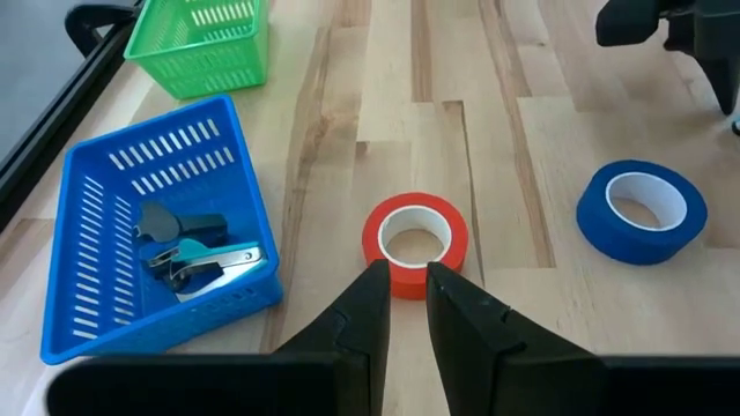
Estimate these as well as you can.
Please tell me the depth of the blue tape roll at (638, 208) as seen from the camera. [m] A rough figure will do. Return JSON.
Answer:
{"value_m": 0.24}
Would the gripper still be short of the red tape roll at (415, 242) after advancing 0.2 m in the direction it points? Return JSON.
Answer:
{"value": false}
